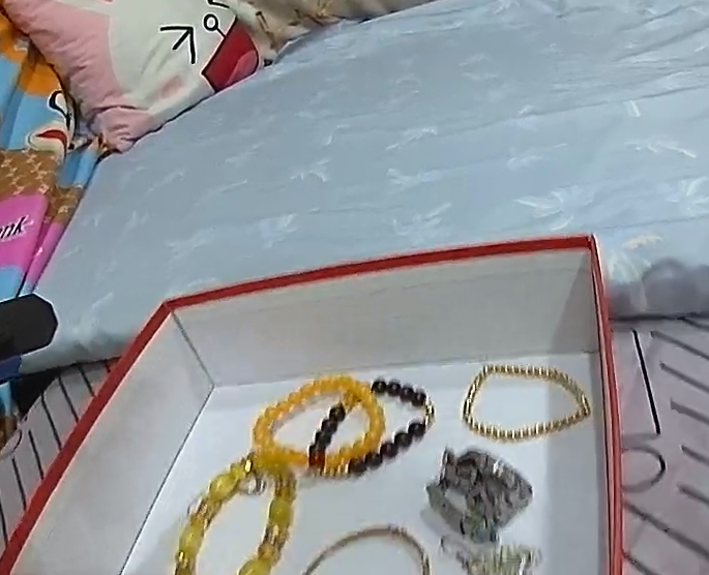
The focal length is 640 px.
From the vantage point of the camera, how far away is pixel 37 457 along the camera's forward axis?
0.38m

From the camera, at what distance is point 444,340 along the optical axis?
0.32 metres

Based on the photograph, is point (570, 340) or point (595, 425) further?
point (570, 340)

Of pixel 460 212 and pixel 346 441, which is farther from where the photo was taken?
pixel 460 212

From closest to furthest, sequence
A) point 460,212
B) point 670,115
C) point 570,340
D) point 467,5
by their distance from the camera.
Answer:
point 570,340, point 460,212, point 670,115, point 467,5

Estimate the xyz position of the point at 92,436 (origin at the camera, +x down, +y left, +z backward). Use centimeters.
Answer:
(6.5, 12.6, -28.2)

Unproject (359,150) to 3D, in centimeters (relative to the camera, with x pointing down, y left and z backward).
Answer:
(-11.7, -0.3, -53.8)

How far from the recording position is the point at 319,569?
24.1cm

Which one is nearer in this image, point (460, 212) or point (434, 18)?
point (460, 212)

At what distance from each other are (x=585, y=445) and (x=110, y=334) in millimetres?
316

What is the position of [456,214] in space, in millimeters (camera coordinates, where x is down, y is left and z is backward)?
(-46, -61, -390)

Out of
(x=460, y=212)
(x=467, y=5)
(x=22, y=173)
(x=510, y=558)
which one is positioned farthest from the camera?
(x=467, y=5)

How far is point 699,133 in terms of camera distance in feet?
1.35

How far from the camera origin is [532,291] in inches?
11.52

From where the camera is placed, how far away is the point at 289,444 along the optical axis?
0.31 m

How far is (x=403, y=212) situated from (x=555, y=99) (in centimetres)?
21.7

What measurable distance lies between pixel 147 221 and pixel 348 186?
0.652 feet

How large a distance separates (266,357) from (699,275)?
232 mm

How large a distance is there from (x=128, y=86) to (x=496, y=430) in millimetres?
804

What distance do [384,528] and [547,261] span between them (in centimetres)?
13.9

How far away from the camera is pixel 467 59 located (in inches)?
28.54

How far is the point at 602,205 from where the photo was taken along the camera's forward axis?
0.35 m

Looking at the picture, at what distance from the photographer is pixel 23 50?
2.737 ft
